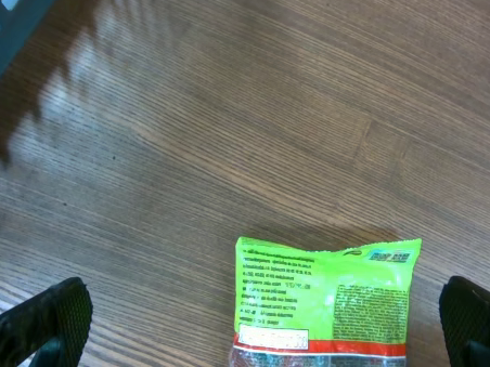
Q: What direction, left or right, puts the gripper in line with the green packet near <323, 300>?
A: Right.
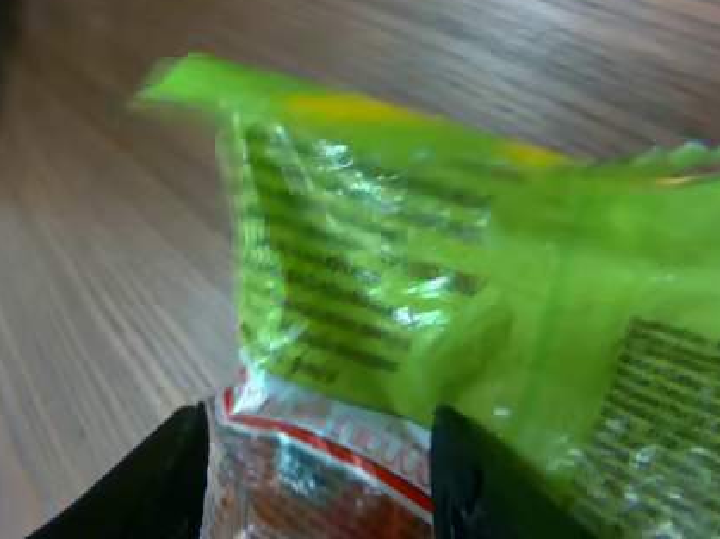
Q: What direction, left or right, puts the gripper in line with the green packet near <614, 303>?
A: Right.
